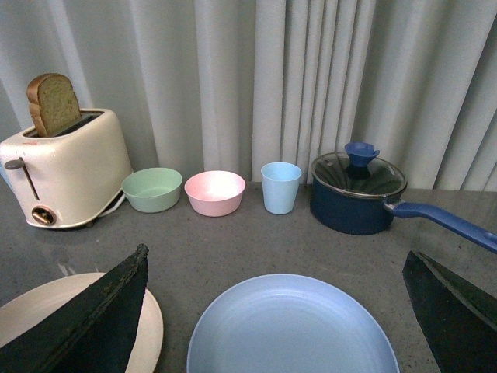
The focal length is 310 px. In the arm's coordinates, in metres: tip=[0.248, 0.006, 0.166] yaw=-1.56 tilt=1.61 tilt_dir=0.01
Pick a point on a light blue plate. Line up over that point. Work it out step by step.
Light blue plate: pixel (291, 327)
Where the gripper would land: below the picture
Offset right in the picture ≈ 0.037 m
Offset up in the picture ≈ 0.178 m
Picture right, in the arm's axes = (cos(yaw), sin(yaw)) = (cos(-1.56), sin(-1.56)) = (0.011, -1.000)
Picture up, in the arm's axes = (-sin(yaw), cos(yaw)) = (1.000, 0.011)
Move = offset right * picture right + offset up * picture up = 0.037 * (0.011, -1.000) + 0.178 * (1.000, 0.011) = (0.178, -0.035) m
New position = tip + move = (0.248, 0.006) + (0.178, -0.035) = (0.426, -0.029) m
Distance to move = sqrt(0.178^2 + (-0.035)^2) = 0.181 m
Lined up already (within 0.02 m)? 0.181 >= 0.02, so no
